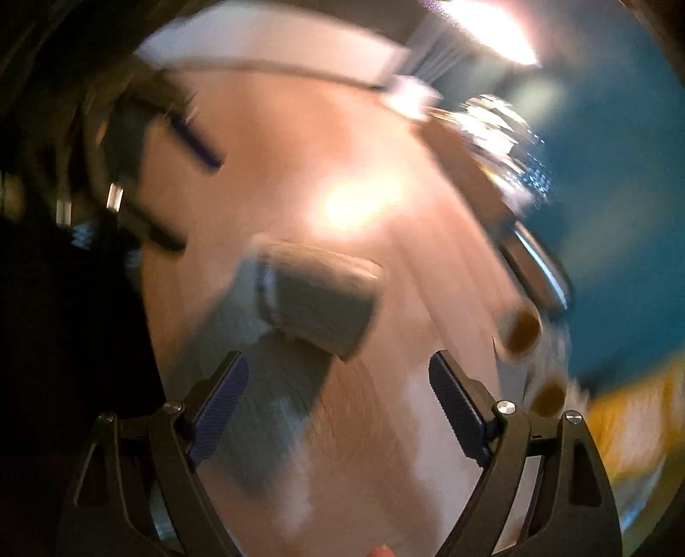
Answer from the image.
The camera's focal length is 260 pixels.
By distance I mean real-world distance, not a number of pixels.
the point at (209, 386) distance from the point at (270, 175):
23 cm
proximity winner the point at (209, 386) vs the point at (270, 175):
the point at (209, 386)
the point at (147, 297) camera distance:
16 cm
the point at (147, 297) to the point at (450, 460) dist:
30 cm
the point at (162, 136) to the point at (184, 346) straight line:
24 cm
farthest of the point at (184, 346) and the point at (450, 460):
the point at (450, 460)
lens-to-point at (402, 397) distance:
21 cm
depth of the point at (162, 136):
22 cm
